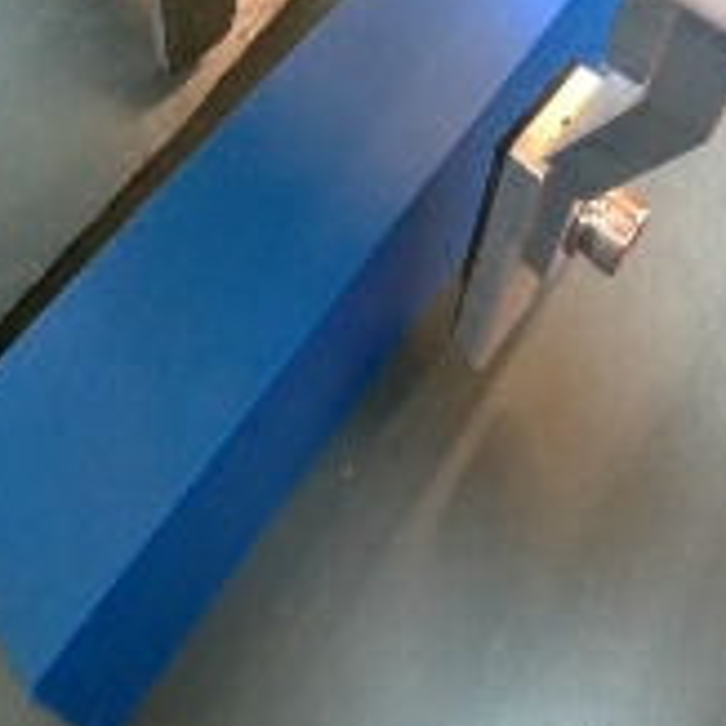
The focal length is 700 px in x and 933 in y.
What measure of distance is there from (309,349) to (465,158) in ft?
0.151

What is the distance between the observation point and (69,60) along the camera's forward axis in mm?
152

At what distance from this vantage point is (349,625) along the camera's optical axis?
0.133 meters

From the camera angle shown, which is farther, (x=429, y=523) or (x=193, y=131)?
(x=193, y=131)

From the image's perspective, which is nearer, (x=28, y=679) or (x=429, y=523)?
(x=28, y=679)

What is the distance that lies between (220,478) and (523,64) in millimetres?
87

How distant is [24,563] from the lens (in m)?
0.098

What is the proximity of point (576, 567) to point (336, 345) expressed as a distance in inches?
2.21

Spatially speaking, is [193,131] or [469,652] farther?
[193,131]

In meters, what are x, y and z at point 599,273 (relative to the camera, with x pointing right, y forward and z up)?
(0.053, 0.166, 0.016)

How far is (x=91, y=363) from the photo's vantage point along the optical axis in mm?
111

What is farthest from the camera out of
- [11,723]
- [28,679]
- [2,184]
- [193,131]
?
[193,131]

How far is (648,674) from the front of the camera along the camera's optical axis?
13.2cm

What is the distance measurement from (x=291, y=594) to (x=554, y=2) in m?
0.105

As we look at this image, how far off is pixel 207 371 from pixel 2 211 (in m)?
0.069

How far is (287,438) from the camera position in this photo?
12.8 cm

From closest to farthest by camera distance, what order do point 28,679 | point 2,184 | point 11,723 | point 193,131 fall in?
1. point 28,679
2. point 11,723
3. point 2,184
4. point 193,131

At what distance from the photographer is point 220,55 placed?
0.177 meters

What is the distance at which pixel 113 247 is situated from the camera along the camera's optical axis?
4.72 inches

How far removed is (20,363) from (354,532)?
6.7 cm

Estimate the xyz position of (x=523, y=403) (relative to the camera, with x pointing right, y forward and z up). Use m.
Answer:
(0.033, 0.152, -0.006)

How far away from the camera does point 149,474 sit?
0.104 m

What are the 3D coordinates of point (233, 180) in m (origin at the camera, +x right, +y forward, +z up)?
(-0.024, 0.127, 0.025)
